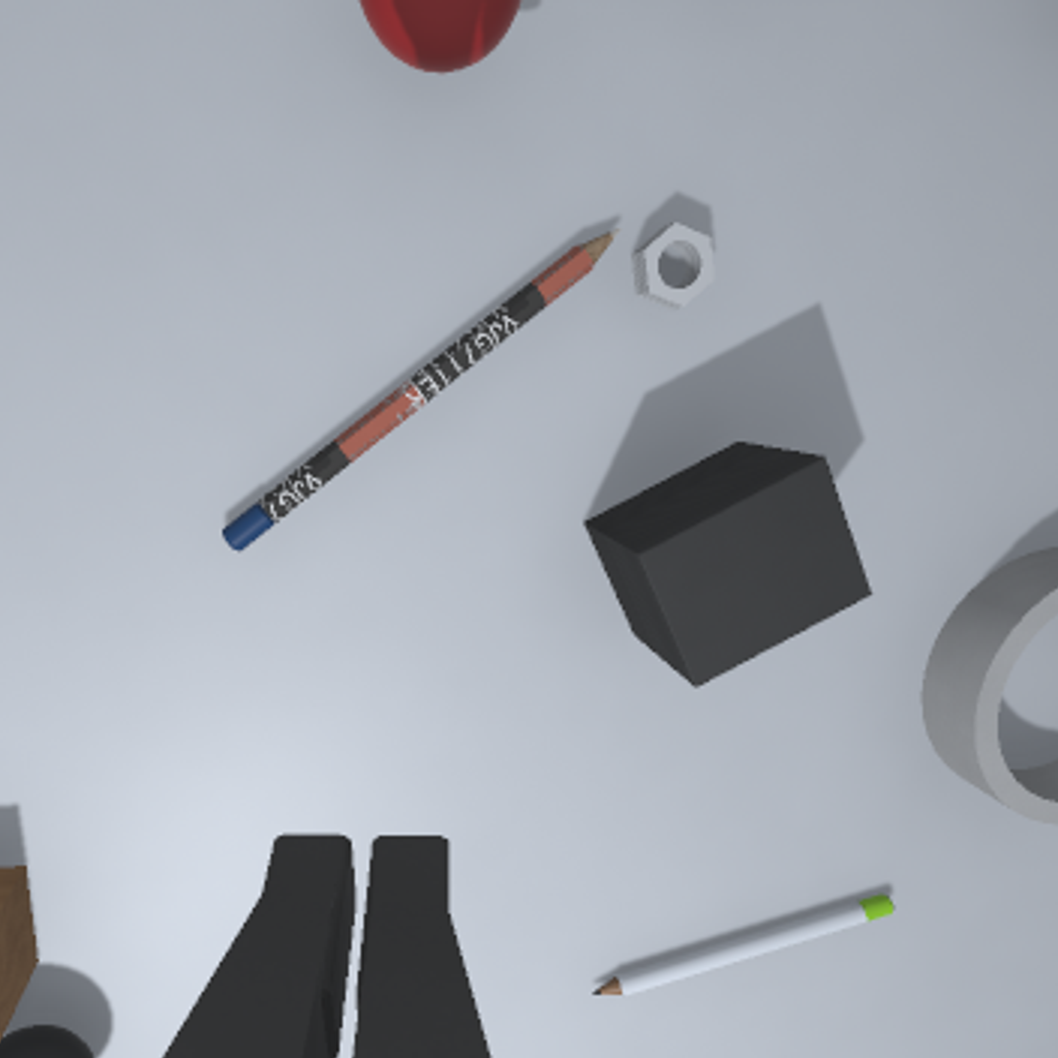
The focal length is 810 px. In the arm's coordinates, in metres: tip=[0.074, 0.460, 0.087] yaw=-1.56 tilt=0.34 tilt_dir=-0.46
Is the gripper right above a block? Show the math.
Block: at (731, 557)
Spot straight below the gripper: (338, 572)
Offset right in the image ≈ 0.100 m
Offset up in the image ≈ 0.012 m
Image right, in the arm's axes = (cos(yaw), sin(yaw)) = (cos(-1.56), sin(-1.56)) = (0.011, -1.000)
Image up, in the arm's axes = (-sin(yaw), cos(yaw)) = (1.000, 0.011)
Move = offset right · image right + offset up · image up = 0.100 · (0.011, -1.000) + 0.012 · (1.000, 0.011) = (0.013, -0.100) m
New position = tip + move = (0.074, 0.460) + (0.013, -0.100) = (0.087, 0.360) m
Distance to move = √(0.013² + (-0.100)²) = 0.101 m
Lined up (within 0.02 m)? 0.101 ≥ 0.02, so no
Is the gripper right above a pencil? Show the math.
Pencil: at (416, 392)
Spot straight below the gripper: (338, 572)
Offset right in the image ≈ 0.023 m
Offset up in the image ≈ 0.053 m
Image right, in the arm's axes = (cos(yaw), sin(yaw)) = (cos(-1.56), sin(-1.56)) = (0.011, -1.000)
Image up, in the arm's axes = (-sin(yaw), cos(yaw)) = (1.000, 0.011)
Move = offset right · image right + offset up · image up = 0.023 · (0.011, -1.000) + 0.053 · (1.000, 0.011) = (0.053, -0.022) m
New position = tip + move = (0.074, 0.460) + (0.053, -0.022) = (0.127, 0.438) m
Distance to move = √(0.053² + (-0.022)²) = 0.057 m
Lined up (within 0.02 m)? 0.057 ≥ 0.02, so no
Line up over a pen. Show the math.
Pen: at (746, 945)
Spot straight below the gripper: (338, 572)
Offset right in the image ≈ 0.141 m
Offset up in the image ≈ -0.142 m
Image right, in the arm's axes = (cos(yaw), sin(yaw)) = (cos(-1.56), sin(-1.56)) = (0.011, -1.000)
Image up, in the arm's axes = (-sin(yaw), cos(yaw)) = (1.000, 0.011)
Move = offset right · image right + offset up · image up = 0.141 · (0.011, -1.000) + (-0.142) · (1.000, 0.011) = (-0.140, -0.143) m
New position = tip + move = (0.074, 0.460) + (-0.140, -0.143) = (-0.066, 0.317) m
Distance to move = √((-0.140)² + (-0.143)²) = 0.200 m
Already lined up (within 0.02 m)? 0.200 ≥ 0.02, so no
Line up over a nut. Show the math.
Nut: at (695, 266)
Spot straight below the gripper: (338, 572)
Offset right in the image ≈ 0.102 m
Offset up in the image ≈ 0.088 m
Image right, in the arm's axes = (cos(yaw), sin(yaw)) = (cos(-1.56), sin(-1.56)) = (0.011, -1.000)
Image up, in the arm's axes = (-sin(yaw), cos(yaw)) = (1.000, 0.011)
Move = offset right · image right + offset up · image up = 0.102 · (0.011, -1.000) + 0.088 · (1.000, 0.011) = (0.089, -0.101) m
New position = tip + move = (0.074, 0.460) + (0.089, -0.101) = (0.163, 0.359) m
Distance to move = √(0.089² + (-0.101)²) = 0.135 m
Already lined up (within 0.02 m)? 0.135 ≥ 0.02, so no
